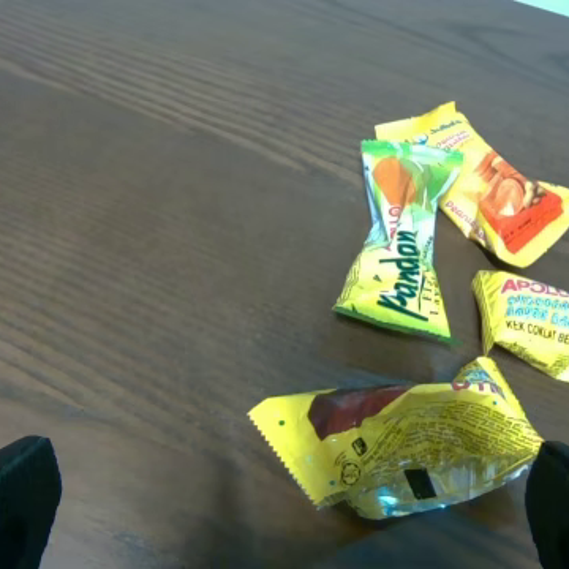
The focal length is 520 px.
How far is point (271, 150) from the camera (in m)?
0.320
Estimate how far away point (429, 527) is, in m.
0.198
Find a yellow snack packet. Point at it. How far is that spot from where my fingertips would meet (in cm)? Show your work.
Where the fingertips would meet: pixel (284, 466), depth ~ 9.5 cm
Yellow snack packet: pixel (400, 449), depth ~ 18.1 cm
Ahead = object depth - fingertip depth = 18.1 - 9.5 = 8.6 cm
Right of the fingertips ~ 4.0 cm
Down from the fingertips ~ 2.5 cm
Distance = sqrt(ahead**2 + right**2 + down**2) = sqrt(8.6**2 + 4.0**2 + 2.5**2) = 9.8 cm
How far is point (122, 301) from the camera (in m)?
0.241
